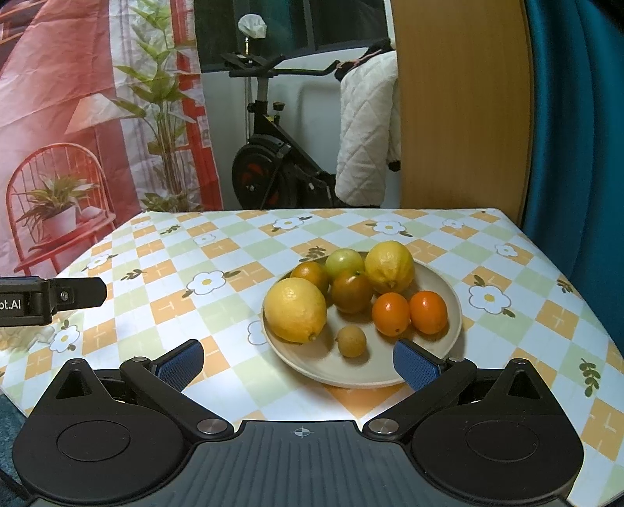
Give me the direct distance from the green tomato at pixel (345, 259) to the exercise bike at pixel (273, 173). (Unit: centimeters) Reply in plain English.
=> Between the green tomato at pixel (345, 259) and the exercise bike at pixel (273, 173), the distance is 110.2 centimeters.
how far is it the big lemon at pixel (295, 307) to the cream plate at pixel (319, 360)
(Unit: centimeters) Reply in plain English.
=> The straight-line distance between the big lemon at pixel (295, 307) and the cream plate at pixel (319, 360) is 5.3 centimeters.
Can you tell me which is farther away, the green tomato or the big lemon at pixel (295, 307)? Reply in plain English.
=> Of the green tomato and the big lemon at pixel (295, 307), the one sitting further away is the green tomato.
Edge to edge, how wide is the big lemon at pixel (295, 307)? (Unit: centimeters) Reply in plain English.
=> The real-world width of the big lemon at pixel (295, 307) is close to 5.7 centimeters.
